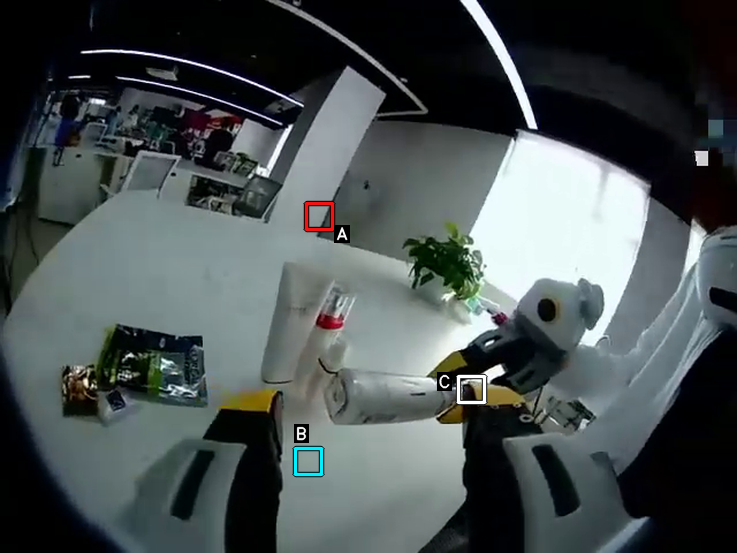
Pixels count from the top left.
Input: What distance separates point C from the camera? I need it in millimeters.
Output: 101
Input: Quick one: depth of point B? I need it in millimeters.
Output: 206
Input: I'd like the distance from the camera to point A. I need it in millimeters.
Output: 3083
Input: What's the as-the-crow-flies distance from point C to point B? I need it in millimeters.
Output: 219
